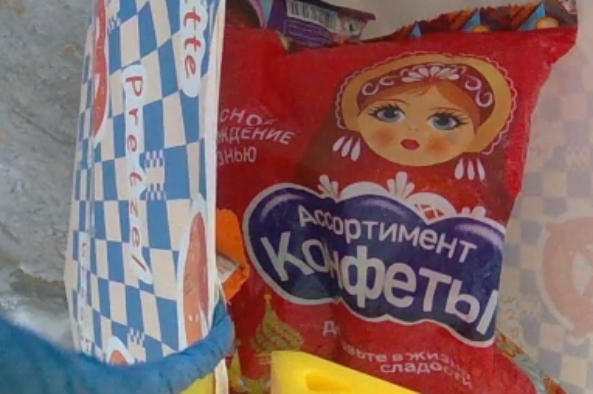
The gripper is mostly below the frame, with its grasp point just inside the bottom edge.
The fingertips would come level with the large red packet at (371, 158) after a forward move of 14.7 cm.
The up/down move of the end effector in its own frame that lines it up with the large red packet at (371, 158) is 3.3 cm down.
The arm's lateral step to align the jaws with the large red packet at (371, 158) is 5.1 cm to the right.
